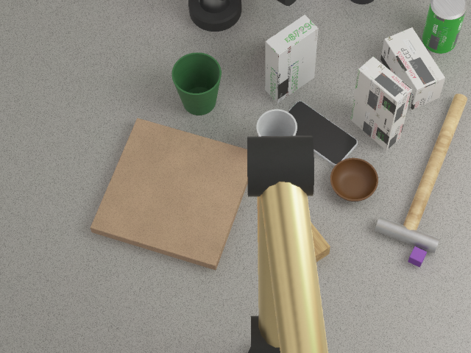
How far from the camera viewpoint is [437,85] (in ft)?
6.39

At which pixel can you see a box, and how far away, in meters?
[413,66], 1.946 meters

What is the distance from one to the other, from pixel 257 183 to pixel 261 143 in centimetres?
5.0

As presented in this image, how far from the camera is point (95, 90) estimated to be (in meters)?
2.02

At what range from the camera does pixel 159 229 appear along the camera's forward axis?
187.1 cm

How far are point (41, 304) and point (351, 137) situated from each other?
63.1 centimetres

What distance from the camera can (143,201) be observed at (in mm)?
1895

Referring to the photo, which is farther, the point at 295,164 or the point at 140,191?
the point at 140,191

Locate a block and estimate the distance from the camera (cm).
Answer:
(417, 257), 183.5 cm

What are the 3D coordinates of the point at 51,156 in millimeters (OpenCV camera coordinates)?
(-339, -37, 1964)

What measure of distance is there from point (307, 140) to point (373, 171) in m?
0.59

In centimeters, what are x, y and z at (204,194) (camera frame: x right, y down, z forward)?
(-5.6, 3.2, 189.8)

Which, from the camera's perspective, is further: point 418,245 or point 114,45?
point 114,45

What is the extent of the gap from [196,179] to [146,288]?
0.715 feet

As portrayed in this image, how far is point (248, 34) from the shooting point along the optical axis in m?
2.07

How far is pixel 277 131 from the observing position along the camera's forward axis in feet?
6.38

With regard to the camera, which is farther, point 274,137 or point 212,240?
point 212,240

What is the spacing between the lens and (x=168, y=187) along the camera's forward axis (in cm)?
190.6

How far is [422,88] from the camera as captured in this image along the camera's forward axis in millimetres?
1931
